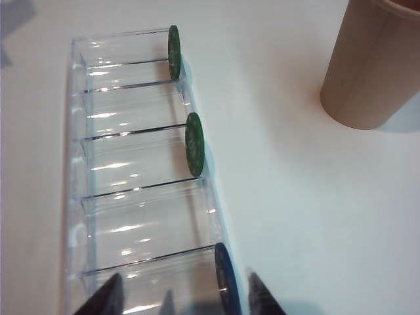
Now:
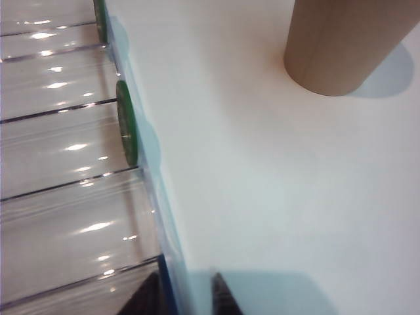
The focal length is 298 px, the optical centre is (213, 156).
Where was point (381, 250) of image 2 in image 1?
[392, 260]
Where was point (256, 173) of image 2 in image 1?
[291, 189]
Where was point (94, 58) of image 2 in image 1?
[165, 89]
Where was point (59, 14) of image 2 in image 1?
[139, 52]
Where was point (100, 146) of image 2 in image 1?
[169, 159]
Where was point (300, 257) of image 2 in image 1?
[323, 259]
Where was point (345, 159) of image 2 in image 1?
[367, 184]
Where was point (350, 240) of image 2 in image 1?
[367, 250]
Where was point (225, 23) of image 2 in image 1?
[270, 64]
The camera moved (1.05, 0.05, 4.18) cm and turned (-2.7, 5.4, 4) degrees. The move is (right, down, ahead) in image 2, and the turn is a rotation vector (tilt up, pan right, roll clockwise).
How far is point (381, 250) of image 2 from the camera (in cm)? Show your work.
Same point in image 1: (392, 260)
Lens distortion: small
With the camera's turn undone = (392, 260) rotated by (2.7, -5.4, -4) degrees = (359, 229)
Disparity in x = 359 - 381 = -22 px
Pixels from centre = 359 - 213 = 146 px
Depth = (focal length * move right - pixels from centre * move ahead) / disparity = (298 * 1.05 - 146 * 4.18) / (-22) = (312.9 - 610.28) / (-22) = -297.38 / (-22) = 13.5 cm
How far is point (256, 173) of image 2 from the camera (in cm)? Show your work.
Same point in image 1: (291, 189)
Lens distortion: small
With the camera's turn undone = (291, 189) rotated by (2.7, -5.4, -4) degrees = (263, 170)
Disparity in x = 263 - 256 = 7 px, too small to triangulate
Estimated depth ~ 15.4 cm
